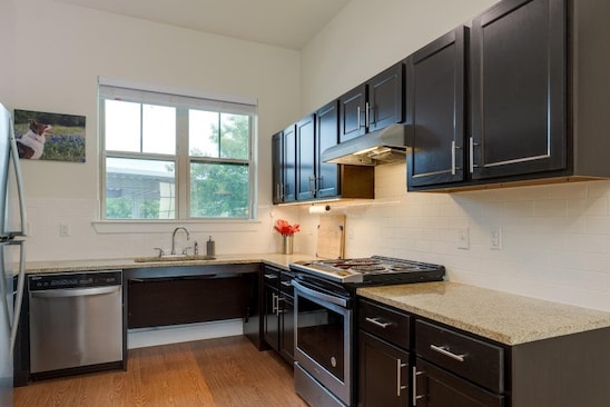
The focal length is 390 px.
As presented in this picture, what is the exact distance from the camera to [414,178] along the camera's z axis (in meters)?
2.17

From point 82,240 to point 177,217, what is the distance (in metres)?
0.84

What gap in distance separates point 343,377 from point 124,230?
2627mm

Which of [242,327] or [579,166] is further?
[242,327]

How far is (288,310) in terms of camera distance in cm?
300

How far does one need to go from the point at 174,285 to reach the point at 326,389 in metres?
1.97

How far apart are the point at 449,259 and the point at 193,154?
9.34 ft

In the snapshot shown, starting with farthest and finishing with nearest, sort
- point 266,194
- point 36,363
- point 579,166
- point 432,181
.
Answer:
point 266,194 > point 36,363 > point 432,181 > point 579,166

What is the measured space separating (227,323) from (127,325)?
1055 millimetres

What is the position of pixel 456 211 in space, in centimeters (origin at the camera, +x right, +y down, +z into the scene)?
(90, 5, 230)

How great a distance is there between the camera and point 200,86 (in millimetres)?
4107

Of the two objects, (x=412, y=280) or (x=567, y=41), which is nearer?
(x=567, y=41)

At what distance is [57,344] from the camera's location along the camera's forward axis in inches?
120

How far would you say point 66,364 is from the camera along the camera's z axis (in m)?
3.07

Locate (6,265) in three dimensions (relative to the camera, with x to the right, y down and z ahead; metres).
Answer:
(-1.33, 0.28, 1.81)

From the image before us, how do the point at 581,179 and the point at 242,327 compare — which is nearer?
the point at 581,179

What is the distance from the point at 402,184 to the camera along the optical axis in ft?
9.05

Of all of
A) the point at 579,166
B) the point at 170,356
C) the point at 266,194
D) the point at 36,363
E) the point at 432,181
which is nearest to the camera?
the point at 579,166

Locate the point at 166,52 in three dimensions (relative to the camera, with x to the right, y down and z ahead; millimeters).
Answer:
(-1359, -1481, 3987)

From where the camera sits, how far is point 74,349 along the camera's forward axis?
309cm

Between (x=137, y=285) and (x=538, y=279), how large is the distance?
3186 millimetres

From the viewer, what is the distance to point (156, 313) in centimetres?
364

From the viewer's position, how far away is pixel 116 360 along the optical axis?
3.20 metres
